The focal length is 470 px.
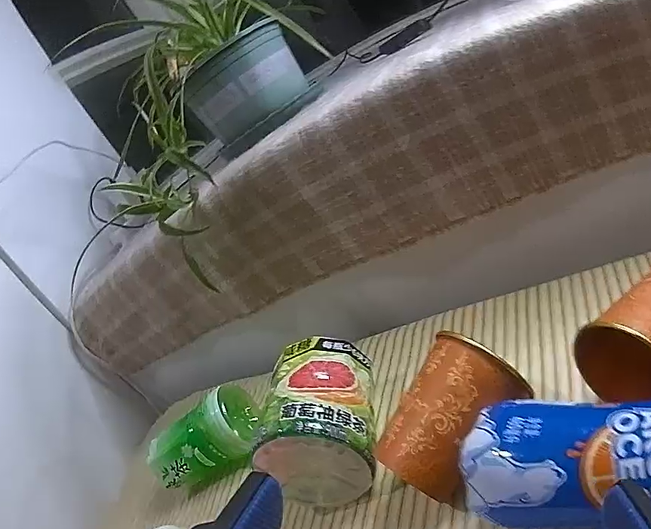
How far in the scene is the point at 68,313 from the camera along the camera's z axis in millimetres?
625

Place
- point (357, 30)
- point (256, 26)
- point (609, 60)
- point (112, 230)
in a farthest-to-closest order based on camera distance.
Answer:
point (357, 30) > point (112, 230) > point (256, 26) > point (609, 60)

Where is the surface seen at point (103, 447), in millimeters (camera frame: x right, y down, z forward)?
(-343, 245, 595)

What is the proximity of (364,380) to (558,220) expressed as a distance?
0.665 ft

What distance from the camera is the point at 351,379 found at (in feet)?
1.025

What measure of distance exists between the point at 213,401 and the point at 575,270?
34.1 cm

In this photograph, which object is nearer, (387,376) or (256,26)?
(387,376)

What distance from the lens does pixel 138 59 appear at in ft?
3.150

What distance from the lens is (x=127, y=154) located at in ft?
2.714

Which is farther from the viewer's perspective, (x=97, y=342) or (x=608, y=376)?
(x=97, y=342)

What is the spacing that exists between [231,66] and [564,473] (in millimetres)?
484

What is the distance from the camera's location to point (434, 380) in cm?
24.6

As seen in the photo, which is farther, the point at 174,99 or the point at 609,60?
the point at 174,99

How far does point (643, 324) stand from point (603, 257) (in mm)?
191

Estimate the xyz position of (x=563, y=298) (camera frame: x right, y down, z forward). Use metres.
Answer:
(0.179, 0.022, 0.318)

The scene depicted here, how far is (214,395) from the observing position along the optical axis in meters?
0.401

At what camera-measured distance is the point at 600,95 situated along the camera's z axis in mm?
274

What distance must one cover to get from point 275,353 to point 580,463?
1.358 ft

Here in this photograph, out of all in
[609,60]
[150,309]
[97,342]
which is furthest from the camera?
[97,342]

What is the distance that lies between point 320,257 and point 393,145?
0.134 m

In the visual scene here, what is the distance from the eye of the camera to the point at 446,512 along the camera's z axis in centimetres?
24.1

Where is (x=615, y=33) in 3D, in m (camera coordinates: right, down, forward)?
(0.180, -0.170, 0.244)

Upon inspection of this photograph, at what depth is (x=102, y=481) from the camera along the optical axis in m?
0.565
